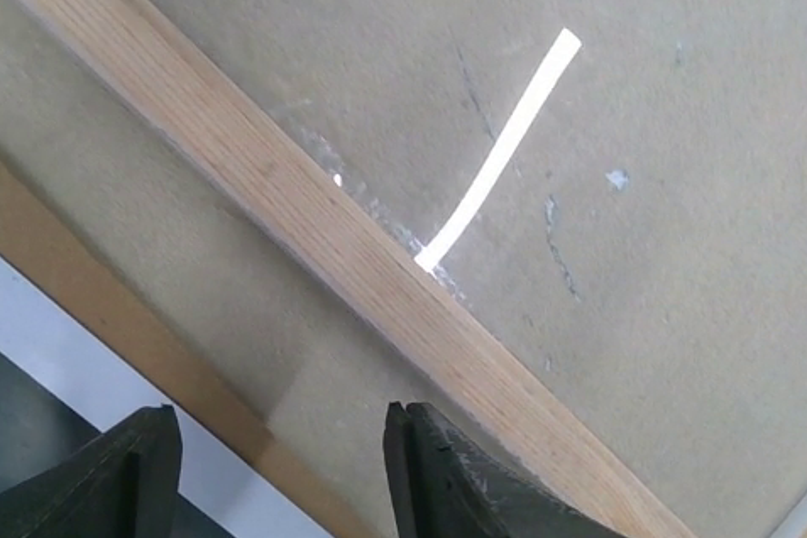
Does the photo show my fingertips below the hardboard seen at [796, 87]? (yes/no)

yes

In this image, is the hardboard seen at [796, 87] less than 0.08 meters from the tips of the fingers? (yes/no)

no

